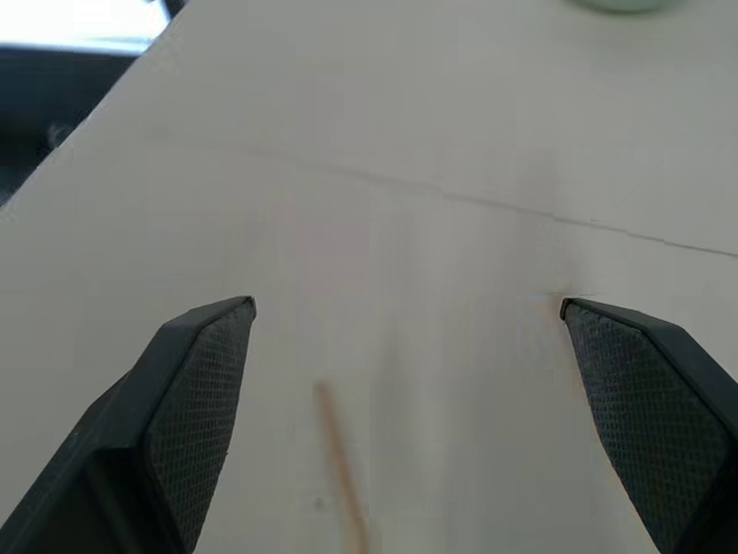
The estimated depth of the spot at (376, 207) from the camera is 281 millimeters.
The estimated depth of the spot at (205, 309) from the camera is 88 millimeters.
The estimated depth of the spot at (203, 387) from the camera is 73 millimeters.
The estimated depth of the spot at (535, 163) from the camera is 302 millimeters.
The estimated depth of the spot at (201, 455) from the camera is 71 millimeters.
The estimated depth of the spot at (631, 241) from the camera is 264 millimeters.
